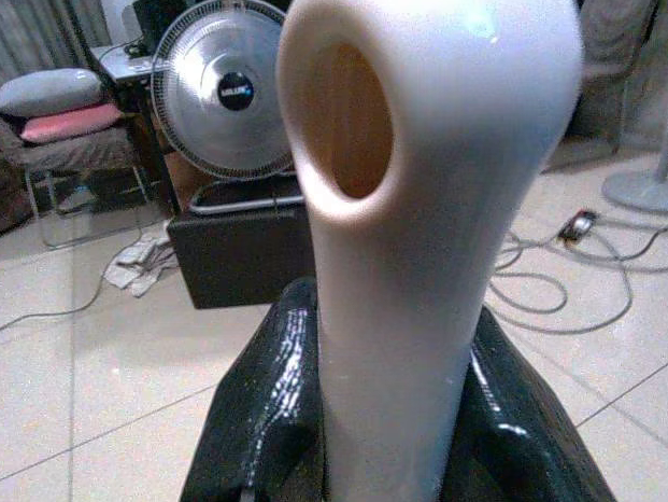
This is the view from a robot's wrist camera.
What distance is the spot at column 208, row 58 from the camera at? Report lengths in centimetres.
103.7 cm
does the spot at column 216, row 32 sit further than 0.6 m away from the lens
Yes
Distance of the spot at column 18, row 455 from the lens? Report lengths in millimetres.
916 mm
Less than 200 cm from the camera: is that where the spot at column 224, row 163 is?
Yes
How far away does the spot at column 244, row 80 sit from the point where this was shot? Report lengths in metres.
1.043 m
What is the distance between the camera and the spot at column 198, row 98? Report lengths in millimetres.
1050 mm
